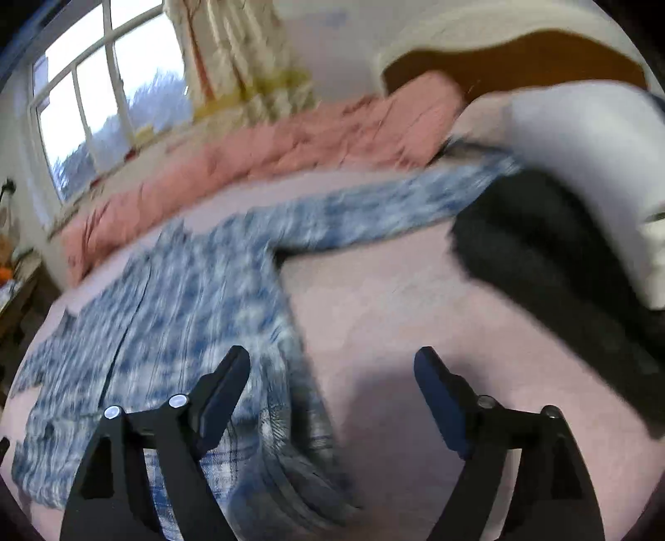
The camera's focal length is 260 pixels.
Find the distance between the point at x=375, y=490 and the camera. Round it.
Close to 9 cm.

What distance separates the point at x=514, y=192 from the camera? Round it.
The camera is 14 cm from the point at x=514, y=192.

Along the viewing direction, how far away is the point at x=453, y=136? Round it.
About 42 cm from the camera.

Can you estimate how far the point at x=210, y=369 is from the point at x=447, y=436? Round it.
That's roughly 18 cm.

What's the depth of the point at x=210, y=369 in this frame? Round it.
I'd estimate 19 cm.

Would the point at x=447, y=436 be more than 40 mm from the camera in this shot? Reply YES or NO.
YES

